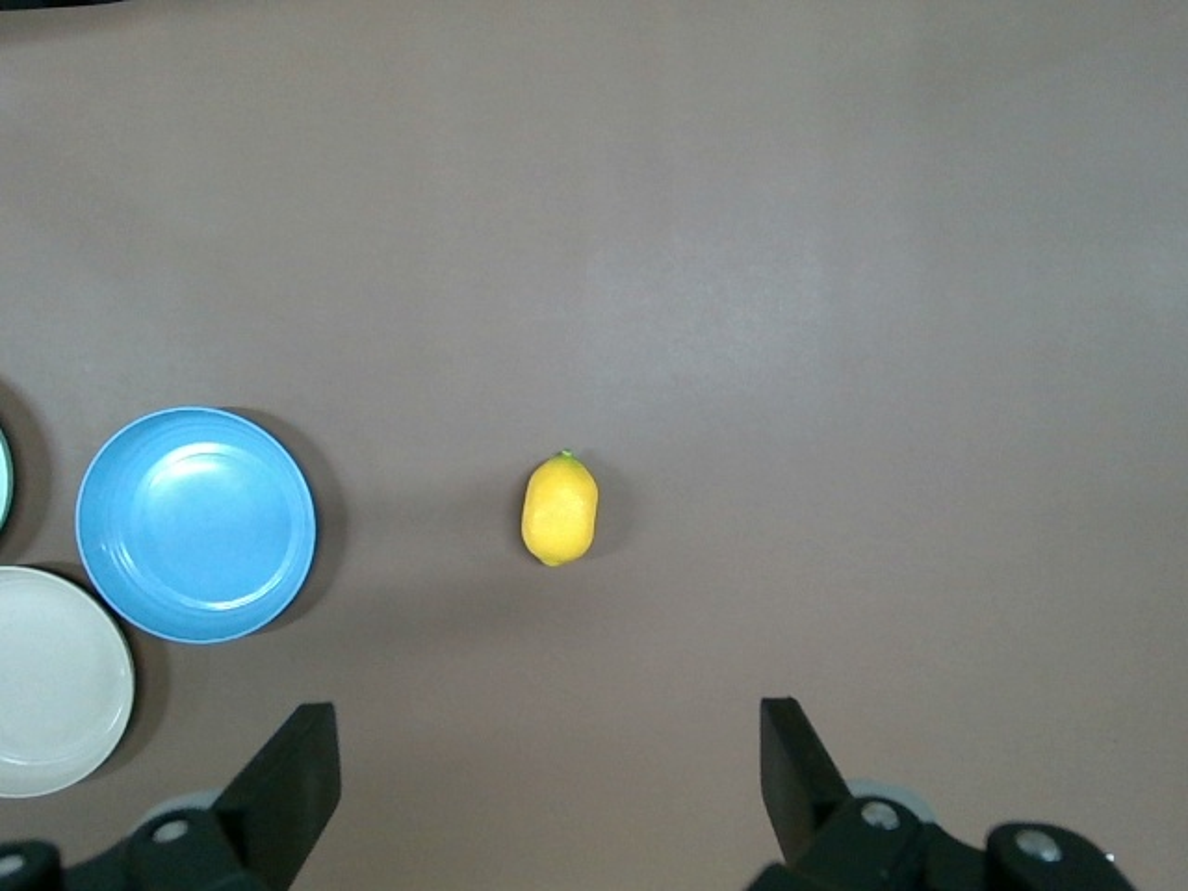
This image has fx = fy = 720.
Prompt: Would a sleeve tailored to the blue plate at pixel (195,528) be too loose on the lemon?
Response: yes

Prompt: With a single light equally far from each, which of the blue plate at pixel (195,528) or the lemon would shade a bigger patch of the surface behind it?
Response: the blue plate

